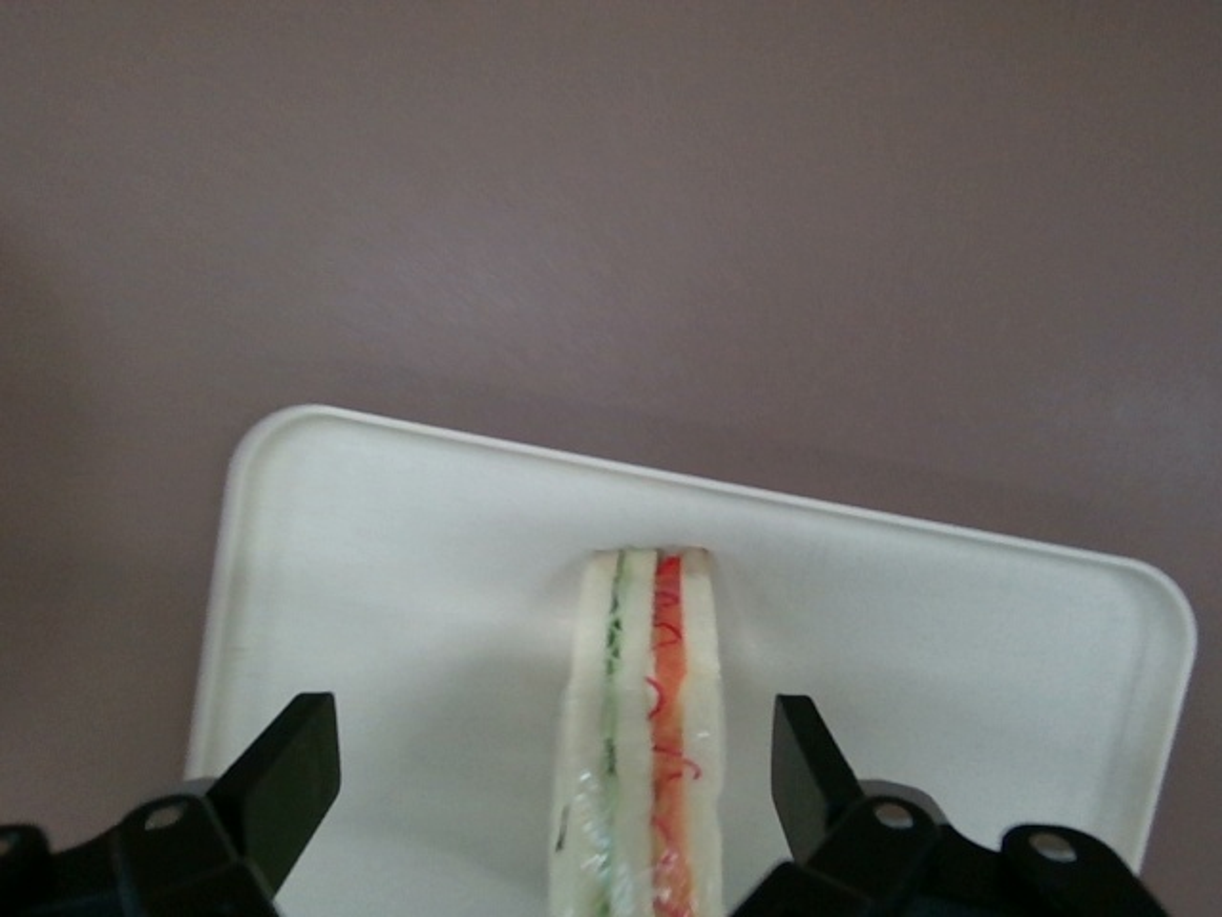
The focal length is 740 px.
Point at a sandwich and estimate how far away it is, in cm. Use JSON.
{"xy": [640, 747], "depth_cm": 22.5}
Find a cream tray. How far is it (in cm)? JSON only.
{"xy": [384, 575], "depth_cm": 29.6}
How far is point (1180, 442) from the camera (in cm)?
28.9
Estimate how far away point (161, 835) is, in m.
0.100
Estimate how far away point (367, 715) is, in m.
0.300
